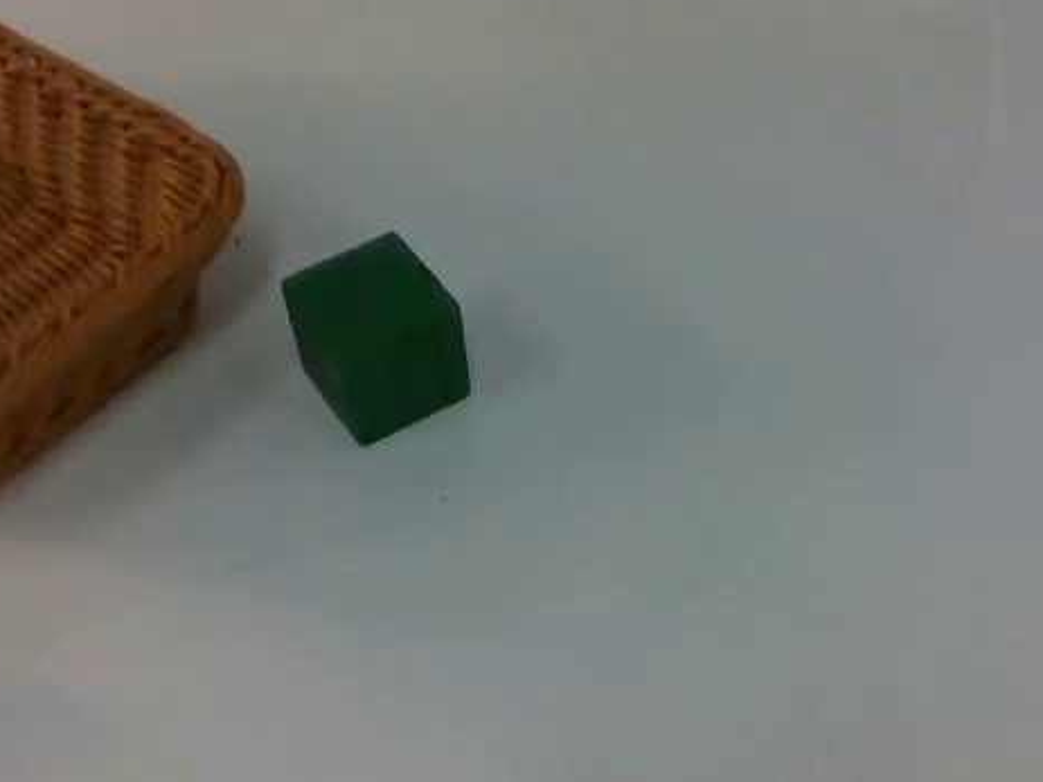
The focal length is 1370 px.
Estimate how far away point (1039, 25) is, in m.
0.665
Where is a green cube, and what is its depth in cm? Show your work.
Location: (377, 336)
Opposite edges: (339, 253), (422, 421)
Apparent size = sqrt((422 - 339)^2 + (421 - 253)^2) = 187 px
Real size: about 6.8 cm
Depth = focal length * real size / apparent size = 1370 * 6.8 / 187 = 49.8 cm
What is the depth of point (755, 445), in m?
0.515
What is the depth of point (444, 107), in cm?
64.0
